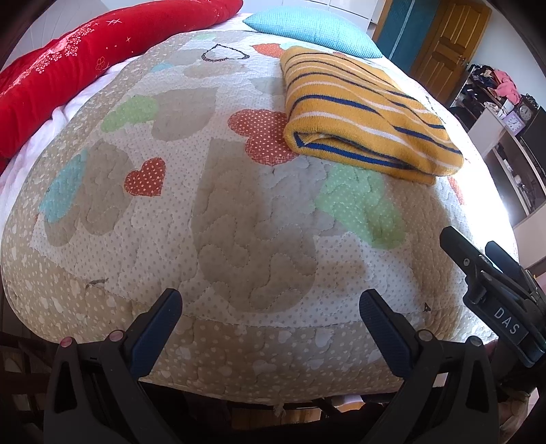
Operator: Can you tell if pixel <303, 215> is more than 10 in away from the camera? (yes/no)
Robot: no
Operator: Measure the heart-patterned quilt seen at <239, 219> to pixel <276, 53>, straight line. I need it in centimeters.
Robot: Roughly 43.6 cm.
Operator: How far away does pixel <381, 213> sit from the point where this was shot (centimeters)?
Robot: Maybe 16.1 cm.
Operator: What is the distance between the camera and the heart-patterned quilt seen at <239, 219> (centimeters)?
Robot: Around 14.0 cm.
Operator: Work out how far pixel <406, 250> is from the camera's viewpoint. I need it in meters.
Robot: 0.149 m or so.
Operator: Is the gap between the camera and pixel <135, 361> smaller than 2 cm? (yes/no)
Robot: no
